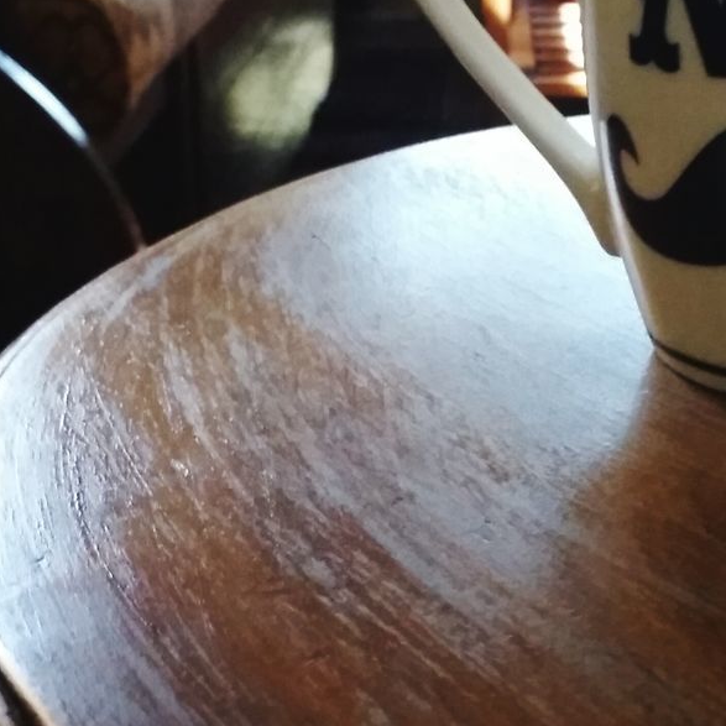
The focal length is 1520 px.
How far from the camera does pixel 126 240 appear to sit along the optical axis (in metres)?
0.77

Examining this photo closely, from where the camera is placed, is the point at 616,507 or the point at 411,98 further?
the point at 411,98

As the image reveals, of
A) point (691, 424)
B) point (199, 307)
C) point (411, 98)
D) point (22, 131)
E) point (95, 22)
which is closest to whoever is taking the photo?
point (691, 424)

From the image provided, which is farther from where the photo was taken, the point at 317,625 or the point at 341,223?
the point at 341,223

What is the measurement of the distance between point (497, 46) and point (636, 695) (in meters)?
0.17

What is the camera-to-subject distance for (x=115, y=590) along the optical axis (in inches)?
10.1

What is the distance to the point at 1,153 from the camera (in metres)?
0.78

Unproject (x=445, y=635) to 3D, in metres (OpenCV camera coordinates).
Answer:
(0.01, 0.04, 0.24)

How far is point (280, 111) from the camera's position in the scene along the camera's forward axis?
2094 millimetres

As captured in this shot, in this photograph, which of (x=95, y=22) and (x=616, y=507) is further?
(x=95, y=22)

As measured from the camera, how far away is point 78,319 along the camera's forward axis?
0.38 metres

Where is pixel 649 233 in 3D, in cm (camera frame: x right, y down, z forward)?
(6, -3, 32)

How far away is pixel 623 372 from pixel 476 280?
7 cm

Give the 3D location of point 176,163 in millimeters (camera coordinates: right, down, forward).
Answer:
(-176, -187, 1427)

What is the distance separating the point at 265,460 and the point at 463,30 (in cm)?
11

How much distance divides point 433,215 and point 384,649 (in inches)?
9.1

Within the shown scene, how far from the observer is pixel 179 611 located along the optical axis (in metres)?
0.25

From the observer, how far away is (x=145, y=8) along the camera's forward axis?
3.58 feet

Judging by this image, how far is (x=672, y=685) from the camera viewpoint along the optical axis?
0.75ft

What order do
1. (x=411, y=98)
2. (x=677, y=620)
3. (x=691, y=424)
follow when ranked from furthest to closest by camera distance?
1. (x=411, y=98)
2. (x=691, y=424)
3. (x=677, y=620)

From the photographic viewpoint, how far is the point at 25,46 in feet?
3.37

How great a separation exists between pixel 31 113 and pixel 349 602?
577mm

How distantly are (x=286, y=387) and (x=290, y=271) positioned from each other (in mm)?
79
